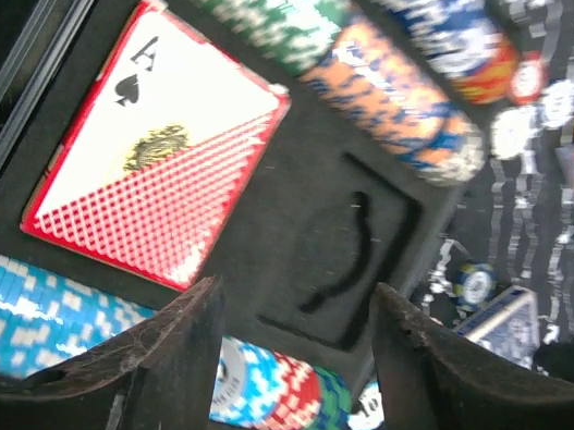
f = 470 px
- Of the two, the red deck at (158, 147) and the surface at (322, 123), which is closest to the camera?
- The red deck at (158, 147).
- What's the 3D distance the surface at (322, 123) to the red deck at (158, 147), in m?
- 0.077 m.
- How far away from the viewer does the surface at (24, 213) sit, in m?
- 0.162 m.
